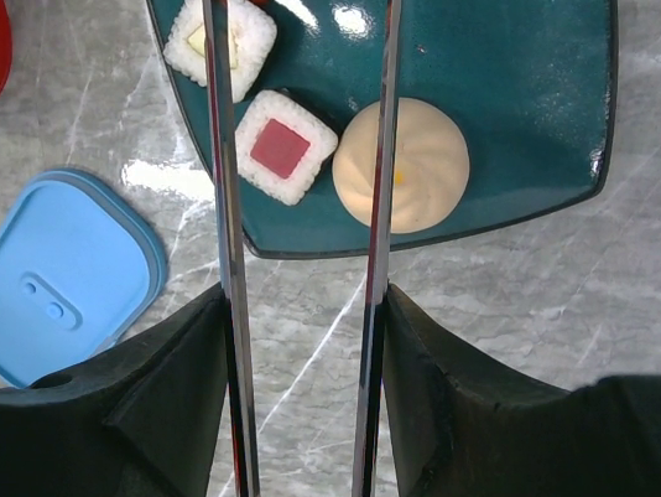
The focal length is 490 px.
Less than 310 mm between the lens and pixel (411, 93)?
yes

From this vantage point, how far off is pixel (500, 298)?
approximately 261 mm

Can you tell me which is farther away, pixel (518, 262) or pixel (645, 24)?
pixel (518, 262)

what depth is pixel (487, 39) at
approximately 197 mm

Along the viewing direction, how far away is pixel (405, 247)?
approximately 242 mm

